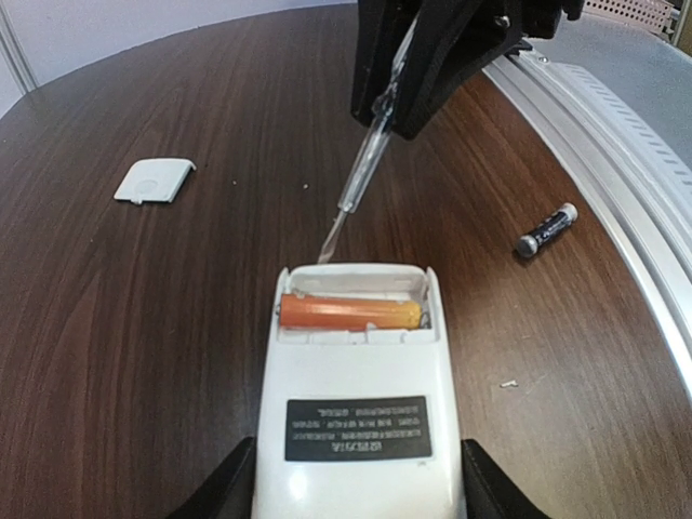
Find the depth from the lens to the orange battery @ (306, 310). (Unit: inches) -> 4in
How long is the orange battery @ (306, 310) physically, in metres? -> 0.04m
